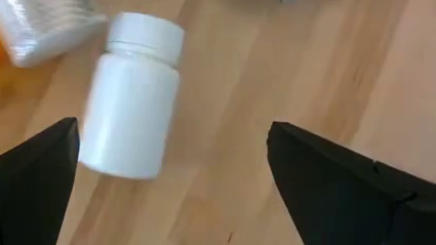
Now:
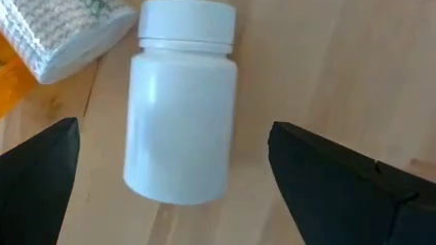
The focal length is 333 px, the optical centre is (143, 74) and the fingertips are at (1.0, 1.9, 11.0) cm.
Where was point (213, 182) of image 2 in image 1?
[155, 161]
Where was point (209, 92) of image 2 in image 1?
[160, 91]
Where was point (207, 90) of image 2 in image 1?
[159, 89]
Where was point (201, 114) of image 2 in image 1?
[152, 106]
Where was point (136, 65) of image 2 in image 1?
[104, 62]
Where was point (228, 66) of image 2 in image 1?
[173, 73]
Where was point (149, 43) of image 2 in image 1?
[120, 46]
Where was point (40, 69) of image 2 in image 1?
[23, 52]
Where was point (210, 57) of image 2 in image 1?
[164, 65]
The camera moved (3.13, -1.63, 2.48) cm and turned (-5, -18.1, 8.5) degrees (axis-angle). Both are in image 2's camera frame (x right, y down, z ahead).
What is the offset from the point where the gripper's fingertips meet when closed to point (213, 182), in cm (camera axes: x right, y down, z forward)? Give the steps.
Match in image 1: (155, 161)
Lens distortion: small
With the camera's turn undone = (155, 161) rotated by (5, 18.1, -8.5) degrees = (275, 124)
Shift in x = 275 - 213 = 62 px
Pixels from centre = 275 - 143 = 132 px
Depth = (focal length * move right - pixels from centre * move ahead) / shift = (333 * 3.13 - 132 * 2.48) / 62 = (1042.29 - 327.36) / 62 = 714.93 / 62 = 11.5 cm
Right of the camera = (x - centre x) * depth / focal length = (213 - 143) * 11.5 / 333 = 2.4 cm
Down from the camera = (y - centre y) * depth / focal length = (182 - 74) * 11.5 / 333 = 3.7 cm
From the fingertips = (right, down, depth) - fingertips = (2.4, 3.7, 11.5) - (1.0, 1.9, 11.0) = (1.4, 1.8, 0.5) cm
Between the fingers? no
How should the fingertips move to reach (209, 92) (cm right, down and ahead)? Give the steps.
Match in image 1: (160, 91)
Lens distortion: small
With the camera's turn undone = (160, 91) rotated by (5, 18.1, -8.5) degrees = (271, 51)
Shift in x = 271 - 209 = 62 px
Pixels from centre = 271 - 143 = 128 px
Depth = (focal length * move right - pixels from centre * move ahead) / shift = (333 * 3.13 - 128 * 2.48) / 62 = (1042.29 - 317.44) / 62 = 724.85 / 62 = 11.7 cm
Right of the camera = (x - centre x) * depth / focal length = (209 - 143) * 11.7 / 333 = 2.3 cm
Down from the camera = (y - centre y) * depth / focal length = (92 - 74) * 11.7 / 333 = 0.6 cm
From the fingertips = (right, down, depth) - fingertips = (2.3, 0.6, 11.7) - (1.0, 1.9, 11.0) = (1.3, -1.3, 0.7) cm
Between the fingers? maybe
